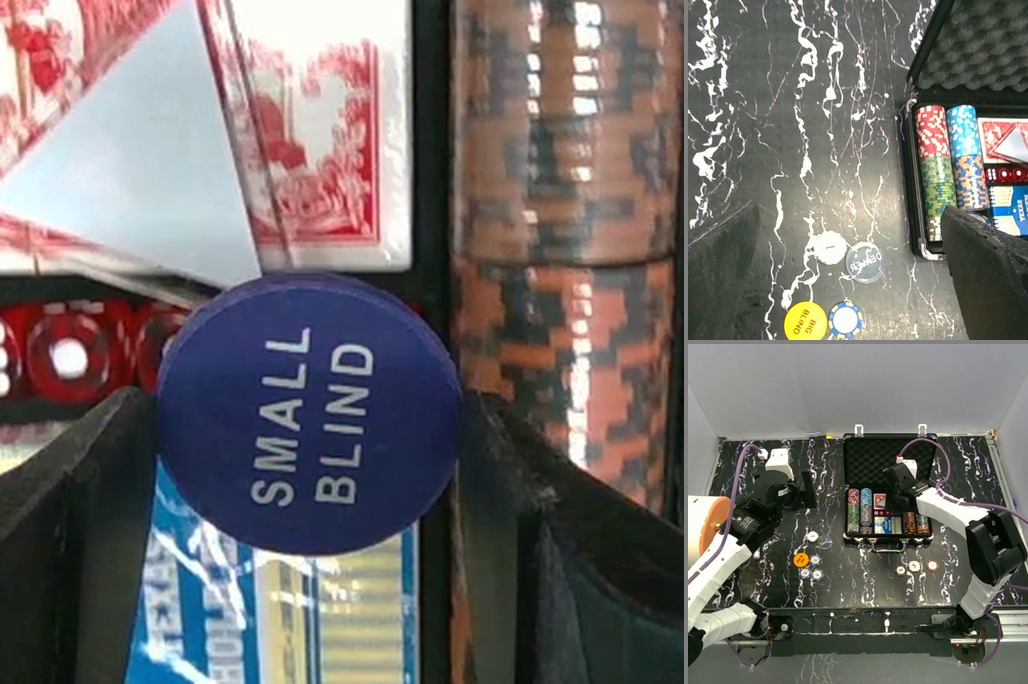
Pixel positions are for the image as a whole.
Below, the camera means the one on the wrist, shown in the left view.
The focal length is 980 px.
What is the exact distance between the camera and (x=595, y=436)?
16.5cm

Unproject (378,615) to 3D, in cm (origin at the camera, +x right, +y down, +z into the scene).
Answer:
(0.7, 5.4, 19.7)

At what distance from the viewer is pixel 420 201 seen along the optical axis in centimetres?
17.8

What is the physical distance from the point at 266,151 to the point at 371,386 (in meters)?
0.05

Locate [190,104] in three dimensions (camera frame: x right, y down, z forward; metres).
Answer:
(-0.027, -0.042, 0.171)

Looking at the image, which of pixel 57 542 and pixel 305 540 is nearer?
pixel 57 542

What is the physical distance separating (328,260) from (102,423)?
2.62 inches

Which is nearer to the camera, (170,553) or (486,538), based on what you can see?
(486,538)

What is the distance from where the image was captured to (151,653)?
0.20m

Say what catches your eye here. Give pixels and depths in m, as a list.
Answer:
- red card deck [303, 18]: 0.170 m
- blue round button [310, 389]: 0.146 m

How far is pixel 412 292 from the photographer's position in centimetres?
18.2

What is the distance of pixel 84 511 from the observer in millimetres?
100

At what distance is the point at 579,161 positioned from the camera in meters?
0.15

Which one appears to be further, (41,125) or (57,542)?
(41,125)

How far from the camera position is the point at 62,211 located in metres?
0.18

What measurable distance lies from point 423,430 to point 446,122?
5.9 cm

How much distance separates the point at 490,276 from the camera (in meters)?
0.16
